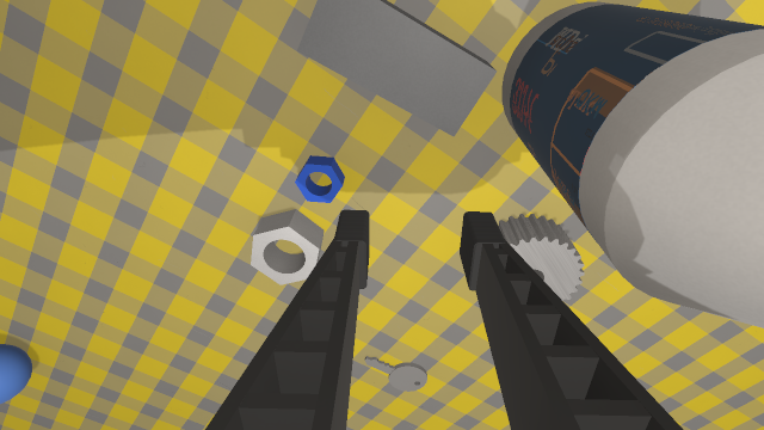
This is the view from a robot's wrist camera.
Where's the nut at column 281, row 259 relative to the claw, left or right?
left
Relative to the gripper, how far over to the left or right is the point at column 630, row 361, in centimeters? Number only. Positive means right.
14.3
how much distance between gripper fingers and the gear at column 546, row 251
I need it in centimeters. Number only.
7.9
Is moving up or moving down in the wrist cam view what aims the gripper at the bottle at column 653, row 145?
up
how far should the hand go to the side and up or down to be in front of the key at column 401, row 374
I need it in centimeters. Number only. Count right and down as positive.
0.0, 14.2
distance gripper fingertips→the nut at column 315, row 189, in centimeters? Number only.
6.9
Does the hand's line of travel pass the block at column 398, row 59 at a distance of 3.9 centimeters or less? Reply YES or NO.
NO
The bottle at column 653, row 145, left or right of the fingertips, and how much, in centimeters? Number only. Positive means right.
4.1
